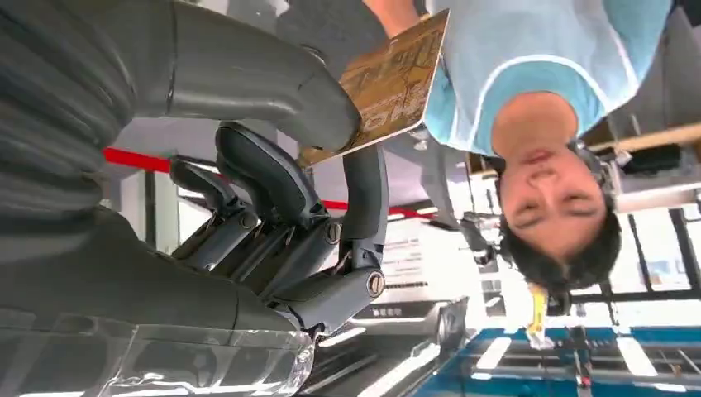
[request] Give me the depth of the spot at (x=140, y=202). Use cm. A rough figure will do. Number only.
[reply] 360
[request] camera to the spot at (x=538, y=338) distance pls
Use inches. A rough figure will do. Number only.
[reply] 64
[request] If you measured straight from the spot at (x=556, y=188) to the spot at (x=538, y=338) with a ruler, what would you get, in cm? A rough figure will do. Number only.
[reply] 139
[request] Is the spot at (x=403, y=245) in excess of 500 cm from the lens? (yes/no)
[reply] Yes.
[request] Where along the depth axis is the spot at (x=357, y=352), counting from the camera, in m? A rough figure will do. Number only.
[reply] 5.87
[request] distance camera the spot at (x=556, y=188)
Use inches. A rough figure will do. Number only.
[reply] 21
